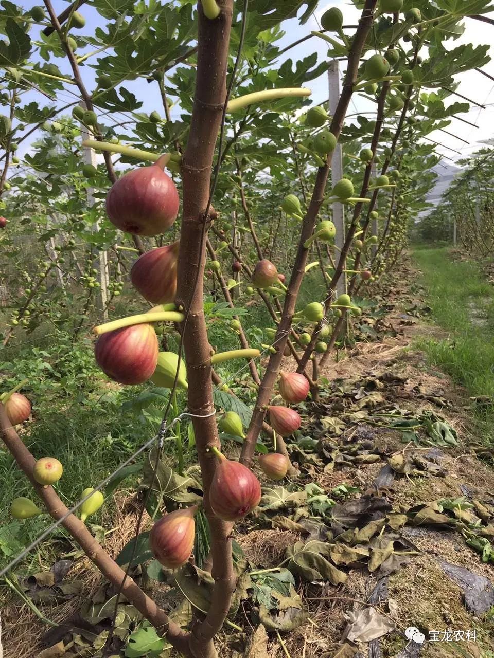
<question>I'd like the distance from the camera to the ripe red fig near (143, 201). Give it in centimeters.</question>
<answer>34.7cm.</answer>
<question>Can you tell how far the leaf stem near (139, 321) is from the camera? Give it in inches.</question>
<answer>14.1in.</answer>
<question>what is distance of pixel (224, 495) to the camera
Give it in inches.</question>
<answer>17.5in.</answer>
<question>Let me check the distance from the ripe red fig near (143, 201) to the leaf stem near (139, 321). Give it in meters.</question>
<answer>0.085m.</answer>
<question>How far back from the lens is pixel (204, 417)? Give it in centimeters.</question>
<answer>44.6cm.</answer>
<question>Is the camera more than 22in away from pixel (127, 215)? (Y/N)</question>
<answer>N.</answer>
